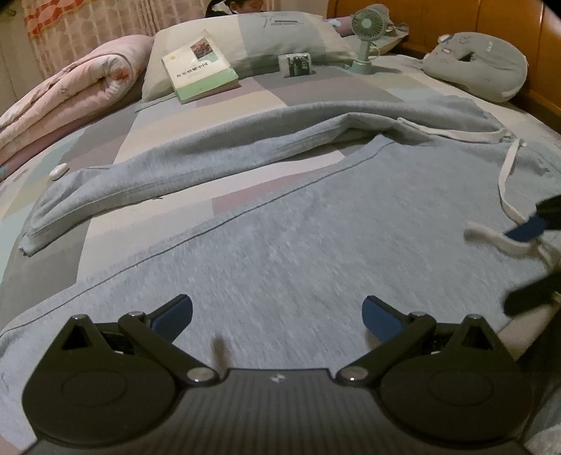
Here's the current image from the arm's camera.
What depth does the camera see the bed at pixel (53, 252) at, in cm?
About 26.1 centimeters.

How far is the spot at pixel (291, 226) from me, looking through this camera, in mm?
I'd estimate 235 millimeters.

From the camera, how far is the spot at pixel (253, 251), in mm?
Roughly 222 millimeters from the viewpoint.

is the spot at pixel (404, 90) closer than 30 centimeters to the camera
No.

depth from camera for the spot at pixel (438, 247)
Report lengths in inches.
7.8 inches or so.

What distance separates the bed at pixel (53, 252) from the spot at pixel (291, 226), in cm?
Best guess: 32.4 centimeters.

